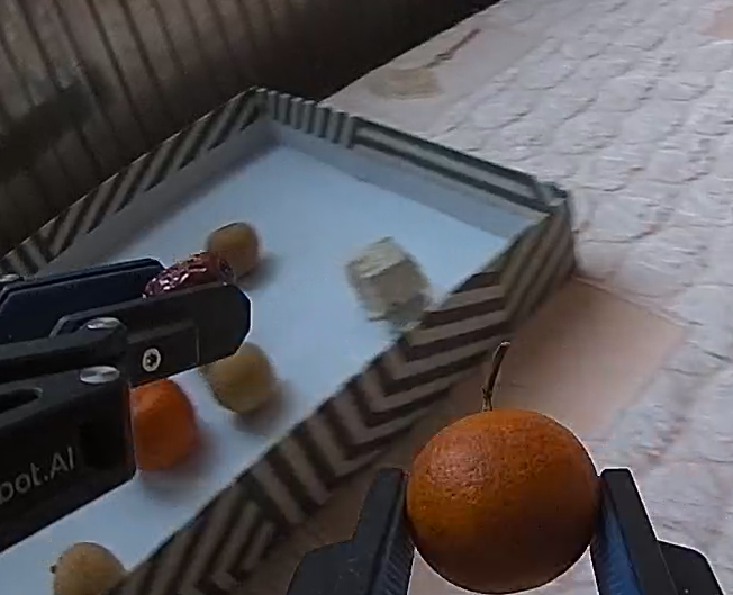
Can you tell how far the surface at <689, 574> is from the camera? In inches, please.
Depth: 3.2 inches.
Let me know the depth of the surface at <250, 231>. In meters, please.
The depth is 0.301 meters.
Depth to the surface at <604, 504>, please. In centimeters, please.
It's 10.5 centimeters away.
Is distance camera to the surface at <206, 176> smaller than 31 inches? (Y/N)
Y
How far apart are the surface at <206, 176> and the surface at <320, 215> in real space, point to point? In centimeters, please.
I get 9.5 centimeters.
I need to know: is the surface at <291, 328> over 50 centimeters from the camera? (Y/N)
N
